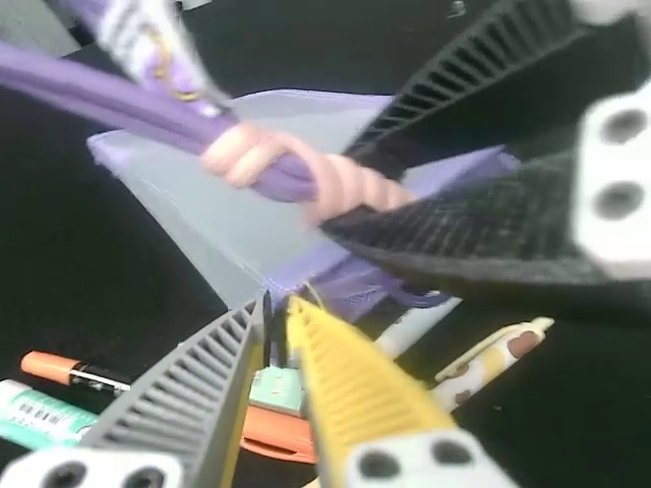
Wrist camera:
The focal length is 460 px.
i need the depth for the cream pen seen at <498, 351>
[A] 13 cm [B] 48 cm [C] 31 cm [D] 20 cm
[D] 20 cm

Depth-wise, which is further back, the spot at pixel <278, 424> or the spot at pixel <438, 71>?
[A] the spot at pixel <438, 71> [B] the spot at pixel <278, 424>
[B] the spot at pixel <278, 424>

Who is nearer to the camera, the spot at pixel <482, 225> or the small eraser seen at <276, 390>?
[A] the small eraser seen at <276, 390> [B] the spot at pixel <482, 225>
[B] the spot at pixel <482, 225>

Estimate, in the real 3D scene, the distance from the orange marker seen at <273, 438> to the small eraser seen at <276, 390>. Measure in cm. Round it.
2 cm

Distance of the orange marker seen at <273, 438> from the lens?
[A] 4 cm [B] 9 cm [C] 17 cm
[C] 17 cm

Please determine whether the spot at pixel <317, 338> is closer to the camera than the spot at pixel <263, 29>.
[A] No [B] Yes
[B] Yes

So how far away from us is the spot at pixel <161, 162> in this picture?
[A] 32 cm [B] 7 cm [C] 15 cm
[A] 32 cm

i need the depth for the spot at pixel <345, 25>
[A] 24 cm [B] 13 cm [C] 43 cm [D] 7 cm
[C] 43 cm

